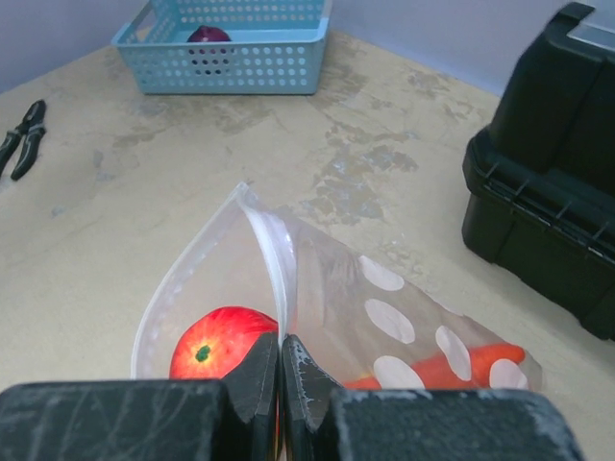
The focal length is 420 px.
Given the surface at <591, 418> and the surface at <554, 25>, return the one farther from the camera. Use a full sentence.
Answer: In this photo, of the surface at <591, 418> and the surface at <554, 25>, the more distant one is the surface at <591, 418>.
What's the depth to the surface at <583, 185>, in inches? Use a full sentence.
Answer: Looking through the camera, the surface at <583, 185> is about 11.2 inches away.
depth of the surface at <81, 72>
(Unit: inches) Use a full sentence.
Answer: The camera's distance to the surface at <81, 72> comes out to 26.9 inches.
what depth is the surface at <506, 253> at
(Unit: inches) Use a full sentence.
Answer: From the viewpoint of this photo, the surface at <506, 253> is 14.8 inches away.
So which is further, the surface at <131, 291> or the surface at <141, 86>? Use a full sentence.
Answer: Between the surface at <141, 86> and the surface at <131, 291>, the one that lies farther from the camera is the surface at <141, 86>.
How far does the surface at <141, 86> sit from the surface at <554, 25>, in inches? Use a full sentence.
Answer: In the real scene, the surface at <554, 25> and the surface at <141, 86> are separated by 21.1 inches, point to point.
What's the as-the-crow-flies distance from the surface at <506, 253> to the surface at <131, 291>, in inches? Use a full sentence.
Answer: The surface at <131, 291> lies at a distance from the surface at <506, 253> of about 14.0 inches.
